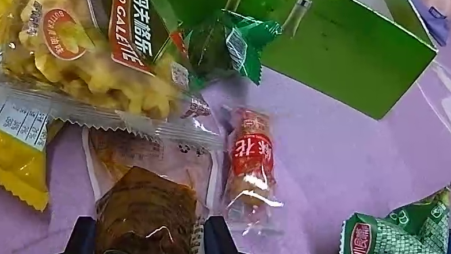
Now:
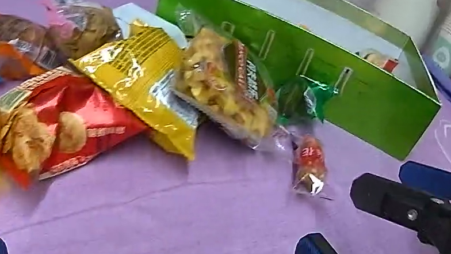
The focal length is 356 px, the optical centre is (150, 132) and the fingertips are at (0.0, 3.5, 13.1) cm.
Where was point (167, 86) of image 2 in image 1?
out of view
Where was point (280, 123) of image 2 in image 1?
[194, 90]
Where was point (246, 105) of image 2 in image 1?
[128, 74]
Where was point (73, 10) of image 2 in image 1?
out of view
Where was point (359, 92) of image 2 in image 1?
[323, 34]
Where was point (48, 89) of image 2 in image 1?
out of view
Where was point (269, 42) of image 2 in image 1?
out of view
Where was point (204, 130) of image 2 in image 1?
[72, 130]
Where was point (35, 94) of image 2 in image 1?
out of view
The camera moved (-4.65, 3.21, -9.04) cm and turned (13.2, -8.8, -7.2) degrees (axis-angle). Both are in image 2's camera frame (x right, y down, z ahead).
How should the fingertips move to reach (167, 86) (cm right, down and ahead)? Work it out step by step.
Match in image 1: out of view, so can't triangulate
Estimated depth ≈ 21.6 cm
Right of the camera = (x - centre x) * depth / focal length = (167 - 150) * 21.6 / 356 = 1.0 cm
Down from the camera = (y - centre y) * depth / focal length = (86 - 132) * 21.6 / 356 = -2.8 cm
Offset = (right, down, depth) - fingertips = (1.0, -2.8, 21.6) - (0.0, 3.5, 13.1) = (1.0, -6.3, 8.5) cm
Between the fingers? no
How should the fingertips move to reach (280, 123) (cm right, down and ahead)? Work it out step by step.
Match in image 1: (194, 90)
Lens distortion: small
Without the rotation = (194, 90) rotated by (-13.2, 8.8, 7.2) degrees = (251, 182)
Shift in y = 182 - 123 = 59 px
Pixels from centre = 182 - 132 = 50 px
Depth = (focal length * move down - pixels from centre * move ahead) / shift = (356 * 3.21 - 50 * (-9.04)) / 59 = (1142.76 - (-452)) / 59 = 1594.76 / 59 = 27.0 cm
Right of the camera ≈ 10.3 cm
Down from the camera ≈ -0.7 cm
Offset = (right, down, depth) - fingertips = (10.3, -0.7, 27.0) - (0.0, 3.5, 13.1) = (10.3, -4.2, 13.9) cm
Between the fingers? no
